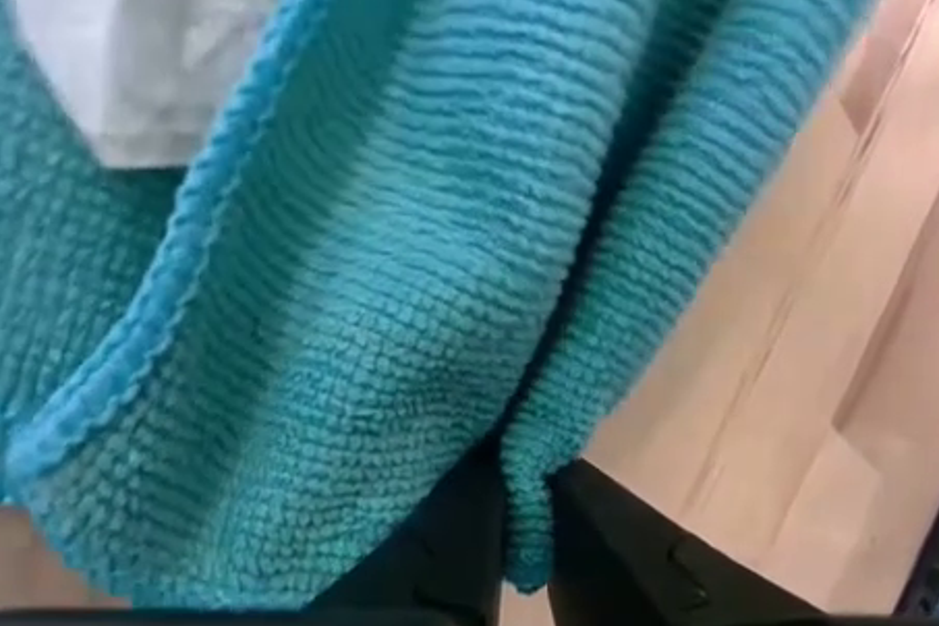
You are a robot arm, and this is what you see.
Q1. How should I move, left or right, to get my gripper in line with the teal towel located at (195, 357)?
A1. left

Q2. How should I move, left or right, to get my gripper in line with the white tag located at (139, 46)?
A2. left

